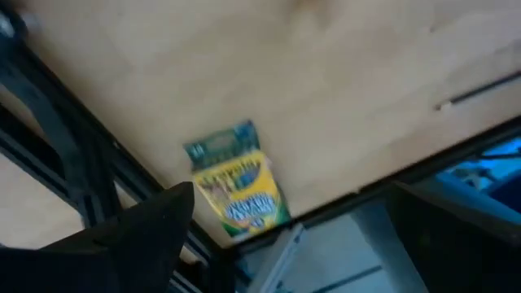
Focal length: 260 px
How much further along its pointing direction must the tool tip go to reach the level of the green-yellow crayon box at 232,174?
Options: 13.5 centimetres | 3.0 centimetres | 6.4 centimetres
13.5 centimetres

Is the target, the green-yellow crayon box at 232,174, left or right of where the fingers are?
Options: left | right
left

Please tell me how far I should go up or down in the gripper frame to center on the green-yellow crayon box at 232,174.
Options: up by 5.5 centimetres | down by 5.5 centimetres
down by 5.5 centimetres

